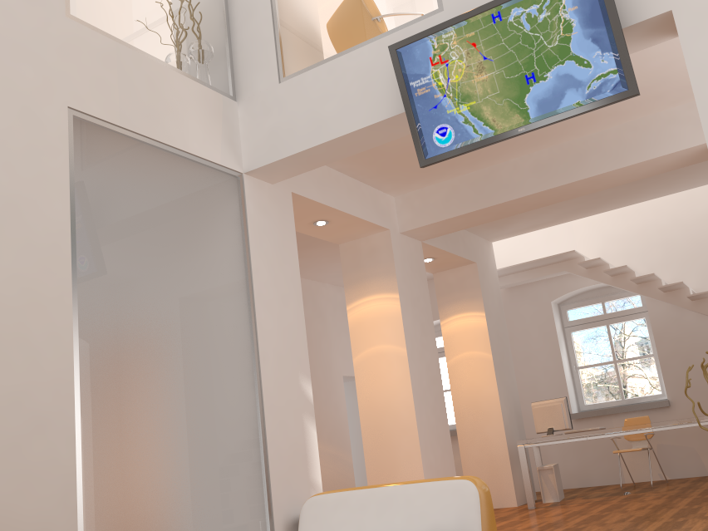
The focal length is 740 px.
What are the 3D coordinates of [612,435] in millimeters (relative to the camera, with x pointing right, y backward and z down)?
(2817, -7970, 1860)

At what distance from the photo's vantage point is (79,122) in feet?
14.6

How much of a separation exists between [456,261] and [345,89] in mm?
4324

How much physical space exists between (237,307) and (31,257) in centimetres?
162

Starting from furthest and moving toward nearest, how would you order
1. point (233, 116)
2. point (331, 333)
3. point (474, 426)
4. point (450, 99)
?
1. point (331, 333)
2. point (474, 426)
3. point (233, 116)
4. point (450, 99)

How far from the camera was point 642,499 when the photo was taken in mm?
7552

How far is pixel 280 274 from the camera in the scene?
18.9 feet

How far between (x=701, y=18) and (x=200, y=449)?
386 cm

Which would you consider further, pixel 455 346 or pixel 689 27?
pixel 455 346

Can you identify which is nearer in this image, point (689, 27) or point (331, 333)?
point (689, 27)

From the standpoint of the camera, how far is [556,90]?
4.27 m

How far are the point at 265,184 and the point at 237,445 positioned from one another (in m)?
2.06

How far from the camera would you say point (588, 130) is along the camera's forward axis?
6638 millimetres

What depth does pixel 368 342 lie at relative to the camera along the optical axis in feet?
24.5

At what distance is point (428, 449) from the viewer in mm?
7110

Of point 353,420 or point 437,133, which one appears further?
point 353,420

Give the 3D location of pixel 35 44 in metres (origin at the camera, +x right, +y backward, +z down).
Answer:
(-1.82, -4.27, -1.27)

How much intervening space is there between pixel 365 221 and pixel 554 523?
328 centimetres

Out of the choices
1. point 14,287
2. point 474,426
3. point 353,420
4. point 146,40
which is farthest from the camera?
point 353,420

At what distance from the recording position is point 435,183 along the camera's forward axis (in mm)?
7520

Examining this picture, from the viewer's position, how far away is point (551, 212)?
354 inches

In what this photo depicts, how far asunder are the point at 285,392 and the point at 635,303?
8419 mm

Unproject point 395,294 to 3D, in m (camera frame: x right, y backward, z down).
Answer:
(0.42, -7.37, 0.29)
